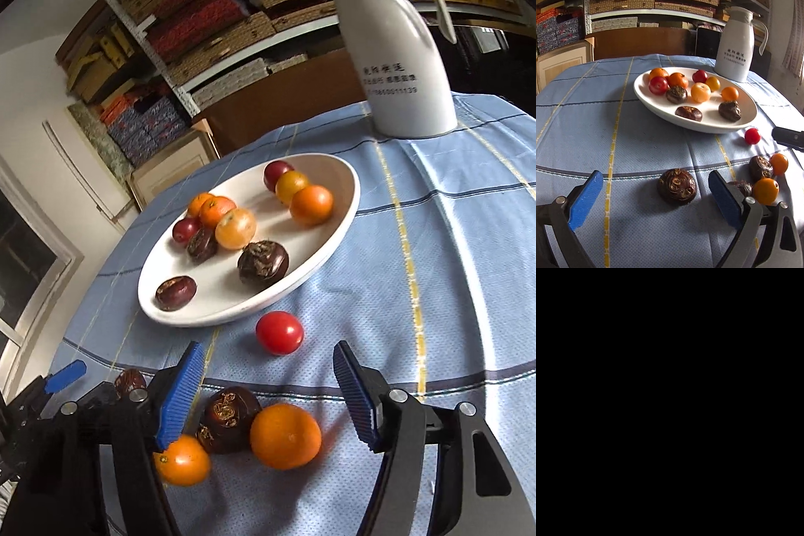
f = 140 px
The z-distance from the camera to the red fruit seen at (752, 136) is 7.8 in.
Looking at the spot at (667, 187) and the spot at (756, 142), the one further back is the spot at (756, 142).
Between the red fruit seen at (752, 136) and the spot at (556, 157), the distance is 12.1 in.
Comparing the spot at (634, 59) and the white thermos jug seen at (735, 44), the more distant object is the spot at (634, 59).
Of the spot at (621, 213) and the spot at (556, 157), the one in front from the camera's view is the spot at (621, 213).
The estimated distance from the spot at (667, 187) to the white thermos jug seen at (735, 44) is 19.3 in.
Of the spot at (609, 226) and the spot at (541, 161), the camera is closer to the spot at (609, 226).
